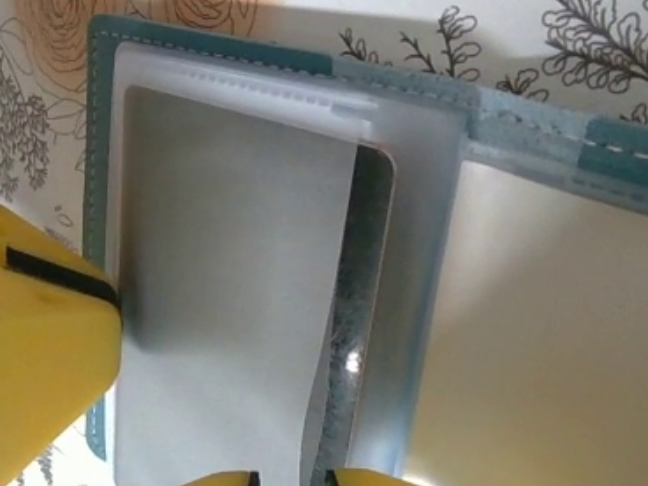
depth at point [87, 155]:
5.4 inches
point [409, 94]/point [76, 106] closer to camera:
point [409, 94]
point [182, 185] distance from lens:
4.4 inches
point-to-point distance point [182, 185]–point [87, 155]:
1.5 inches
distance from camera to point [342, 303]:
3.8 inches
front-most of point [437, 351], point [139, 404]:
point [437, 351]
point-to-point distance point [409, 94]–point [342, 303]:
1.2 inches
